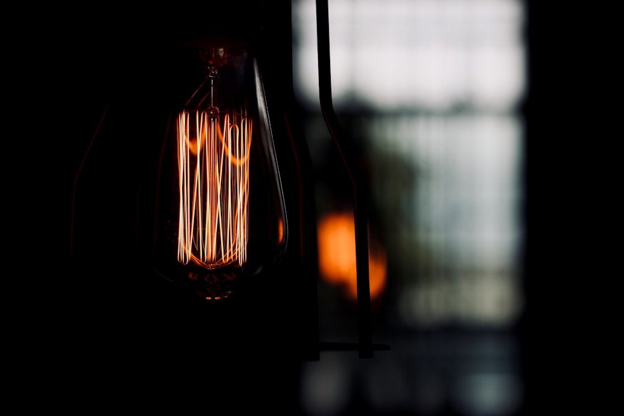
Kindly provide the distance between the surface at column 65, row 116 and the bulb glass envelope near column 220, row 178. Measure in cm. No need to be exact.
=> 11
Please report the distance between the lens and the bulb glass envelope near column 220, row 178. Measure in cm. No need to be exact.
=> 36
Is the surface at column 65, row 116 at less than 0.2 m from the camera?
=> No
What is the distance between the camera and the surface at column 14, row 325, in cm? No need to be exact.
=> 41
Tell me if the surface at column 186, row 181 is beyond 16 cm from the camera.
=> Yes
